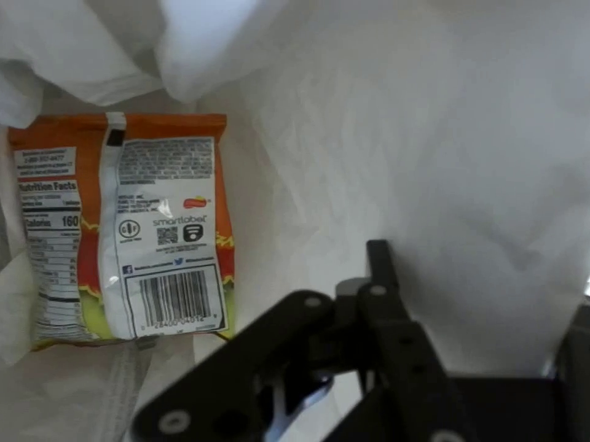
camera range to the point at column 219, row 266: 0.244 m
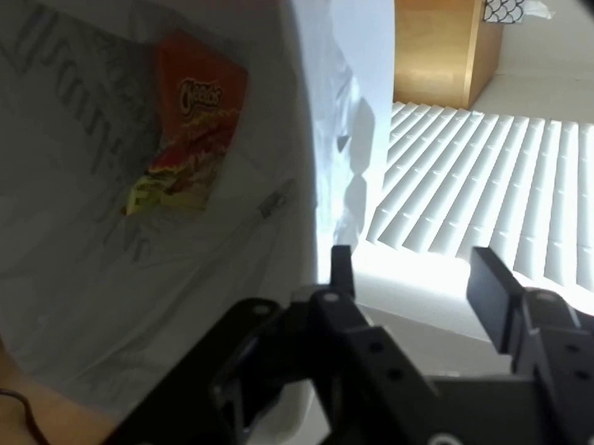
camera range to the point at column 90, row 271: 0.331 m
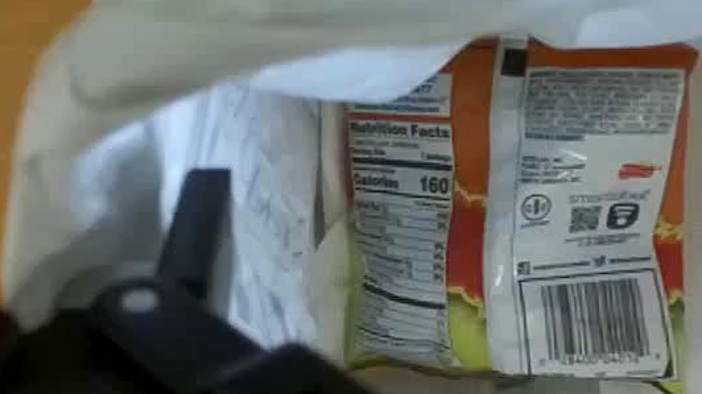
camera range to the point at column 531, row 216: 0.317 m
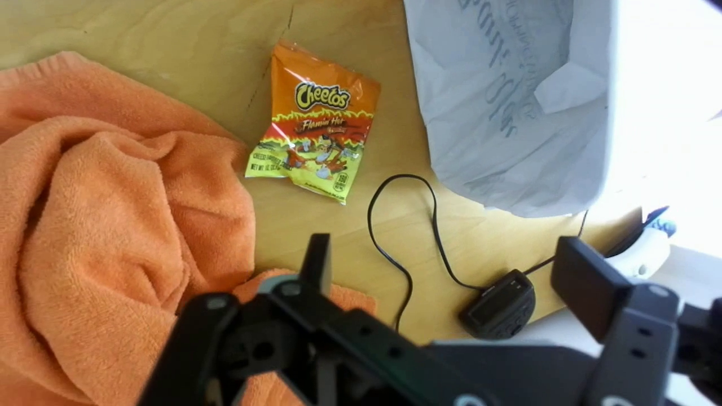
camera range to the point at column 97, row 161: 0.285 m
